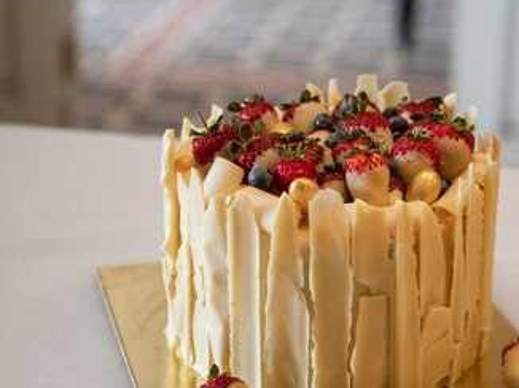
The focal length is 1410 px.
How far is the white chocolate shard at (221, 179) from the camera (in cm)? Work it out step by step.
Edges: (221, 157), (221, 196)
Physical size ≈ 3.2 cm
Size in pixels = 196 − 157 = 39 px
Distance from the camera = focal length × physical size / size in pixels = 1410 × 3.2 / 39 = 115.7 cm
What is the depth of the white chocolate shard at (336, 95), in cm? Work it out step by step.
Edges: (333, 78), (333, 111)
Physical size ≈ 3.3 cm
Size in pixels = 111 − 78 = 33 px
Distance from the camera = focal length × physical size / size in pixels = 1410 × 3.3 / 33 = 141.0 cm
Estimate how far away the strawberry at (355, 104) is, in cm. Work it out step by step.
Edges: (332, 113), (371, 100)
Physical size ≈ 3.8 cm
Size in pixels = √((371 − 332)² + (113 − 100)²) = 41 px
Distance from the camera = focal length × physical size / size in pixels = 1410 × 3.8 / 41 = 130.7 cm
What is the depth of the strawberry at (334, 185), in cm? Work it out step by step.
Edges: (343, 172), (343, 201)
Physical size ≈ 2.4 cm
Size in pixels = 201 − 172 = 29 px
Distance from the camera = focal length × physical size / size in pixels = 1410 × 2.4 / 29 = 116.7 cm
